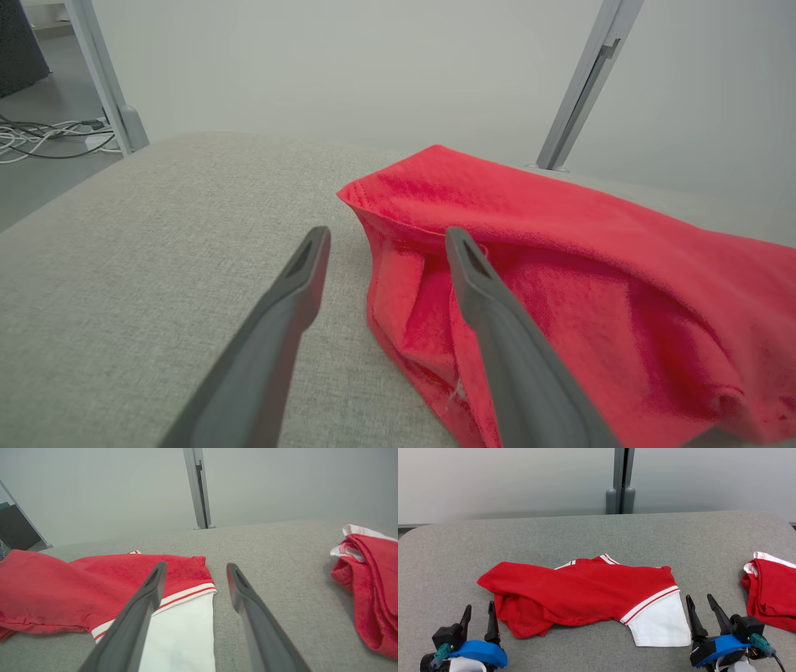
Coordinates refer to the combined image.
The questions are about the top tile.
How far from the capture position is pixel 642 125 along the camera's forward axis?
60.0 cm

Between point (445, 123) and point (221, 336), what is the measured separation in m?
0.572

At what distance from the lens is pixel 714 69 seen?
0.525m

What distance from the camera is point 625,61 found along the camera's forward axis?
1.778 ft

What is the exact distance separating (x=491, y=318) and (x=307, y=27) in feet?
2.104

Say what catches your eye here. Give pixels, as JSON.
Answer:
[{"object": "red cloth", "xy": [560, 280]}]

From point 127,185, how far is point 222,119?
48.3 centimetres

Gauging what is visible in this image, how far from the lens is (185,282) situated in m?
0.187

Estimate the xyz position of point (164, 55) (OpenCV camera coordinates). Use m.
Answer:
(-0.488, -0.332, 0.616)

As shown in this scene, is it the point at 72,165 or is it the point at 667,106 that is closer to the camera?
the point at 667,106

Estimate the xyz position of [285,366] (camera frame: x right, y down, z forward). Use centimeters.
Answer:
(-2.5, 3.4, 6.8)

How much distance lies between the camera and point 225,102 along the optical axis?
2.180 feet

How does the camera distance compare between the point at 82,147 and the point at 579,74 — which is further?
the point at 82,147

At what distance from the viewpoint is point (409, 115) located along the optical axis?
2.085 ft

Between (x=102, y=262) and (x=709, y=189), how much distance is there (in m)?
1.005

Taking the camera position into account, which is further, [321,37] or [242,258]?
[321,37]

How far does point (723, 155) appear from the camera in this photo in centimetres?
60.6

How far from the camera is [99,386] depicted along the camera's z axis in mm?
138
